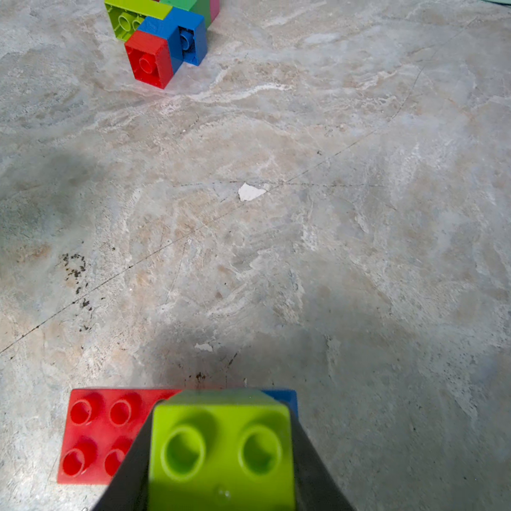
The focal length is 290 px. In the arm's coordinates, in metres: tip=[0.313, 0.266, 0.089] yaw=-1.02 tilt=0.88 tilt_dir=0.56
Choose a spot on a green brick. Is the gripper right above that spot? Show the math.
Green brick: at (220, 433)
Spot straight below the gripper: (216, 416)
Gap right in the image ≈ 0.001 m
Gap up in the image ≈ -0.001 m
Image right, in the arm's axes = (cos(yaw), sin(yaw)) = (cos(-1.02), sin(-1.02)) = (0.523, -0.852)
Image up, in the arm's axes = (-sin(yaw), cos(yaw)) = (0.852, 0.523)
Move = gap right * image right + gap up * image up = 0.001 * (0.523, -0.852) + (-0.001) * (0.852, 0.523) = (0.000, -0.001) m
New position = tip + move = (0.313, 0.266) + (0.000, -0.001) = (0.313, 0.265) m
Length of the move = sqrt(0.000^2 + (-0.001)^2) = 0.001 m
Lined up (within 0.02 m)? 0.001 < 0.02, so yes
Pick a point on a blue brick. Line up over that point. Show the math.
Blue brick: at (188, 22)
Spot straight below the gripper: (216, 416)
Gap right in the image ≈ -0.027 m
Gap up in the image ≈ 0.283 m
Image right, in the arm's axes = (cos(yaw), sin(yaw)) = (cos(-1.02), sin(-1.02)) = (0.523, -0.852)
Image up, in the arm's axes = (-sin(yaw), cos(yaw)) = (0.852, 0.523)
Move = gap right * image right + gap up * image up = -0.027 * (0.523, -0.852) + 0.283 * (0.852, 0.523) = (0.227, 0.171) m
New position = tip + move = (0.313, 0.266) + (0.227, 0.171) = (0.540, 0.437) m
Length of the move = sqrt(0.227^2 + 0.171^2) = 0.284 m
Already lined up (within 0.02 m)? 0.284 >= 0.02, so no
